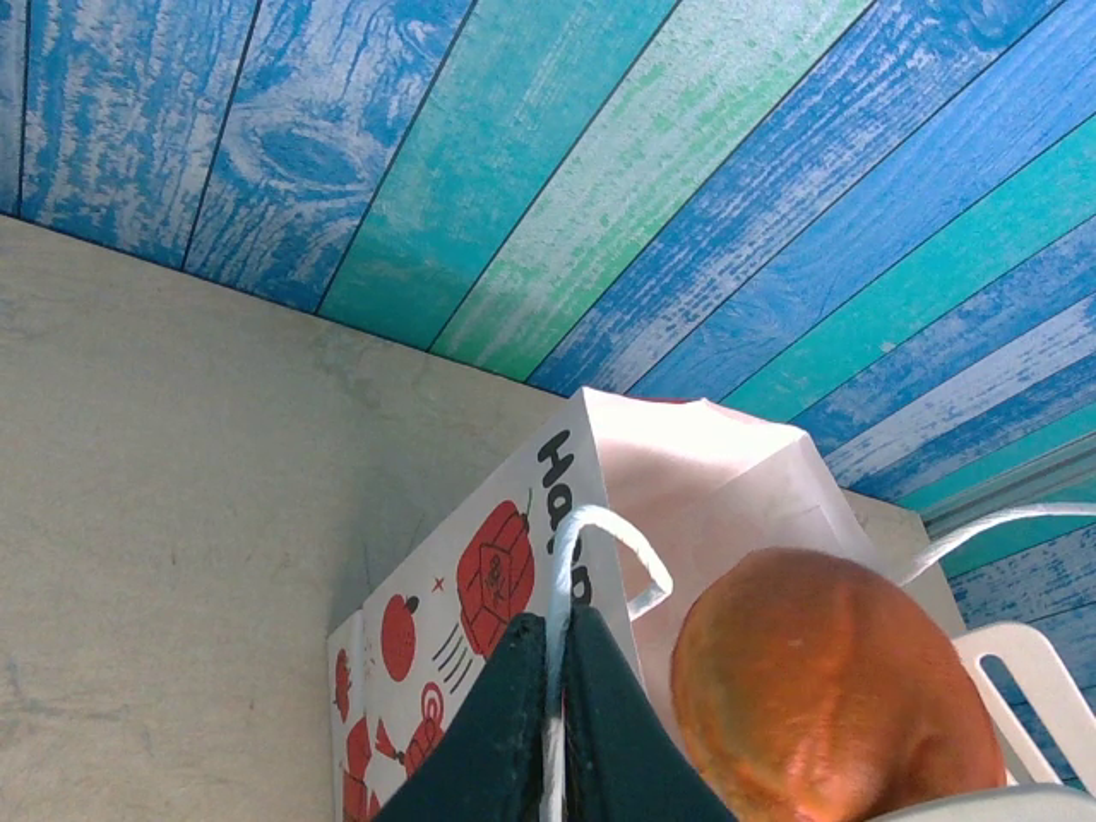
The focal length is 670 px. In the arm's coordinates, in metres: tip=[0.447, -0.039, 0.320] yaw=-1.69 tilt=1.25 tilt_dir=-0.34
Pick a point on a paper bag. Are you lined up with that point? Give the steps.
Paper bag: pixel (716, 483)
Where the gripper would land if lowered vertically: (555, 643)
Error right in the image ≈ 0.127 m
Error up in the image ≈ 0.117 m
Image right, in the arm's axes = (cos(yaw), sin(yaw)) = (cos(-1.69), sin(-1.69)) = (-0.119, -0.993)
Image up, in the arm's axes = (-sin(yaw), cos(yaw)) = (0.993, -0.119)
Move = error right × image right + error up × image up = 0.127 × (-0.119, -0.993) + 0.117 × (0.993, -0.119) = (0.101, -0.140) m
Target = tip + move = (0.447, -0.039) + (0.101, -0.140) = (0.548, -0.179) m
Distance to move = √(0.101² + (-0.140)²) = 0.173 m
Lined up (within 0.02 m)? 0.173 ≥ 0.02, so no
